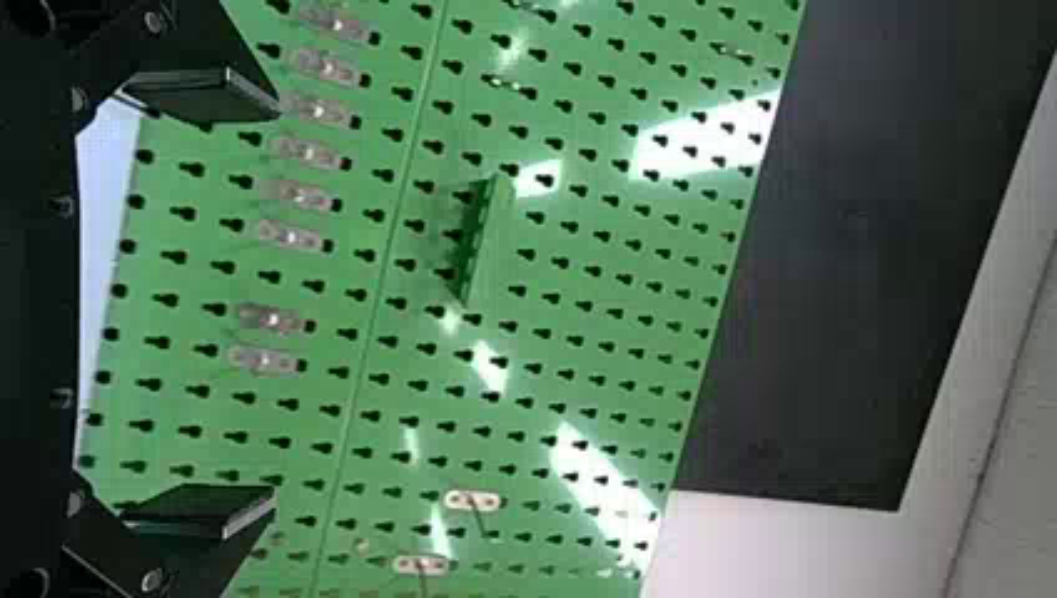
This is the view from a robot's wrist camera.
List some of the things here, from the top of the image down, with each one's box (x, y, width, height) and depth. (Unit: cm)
1. green pegboard: [80, 0, 720, 598], 70.5 cm
2. black panel: [676, 0, 381, 511], 94.5 cm

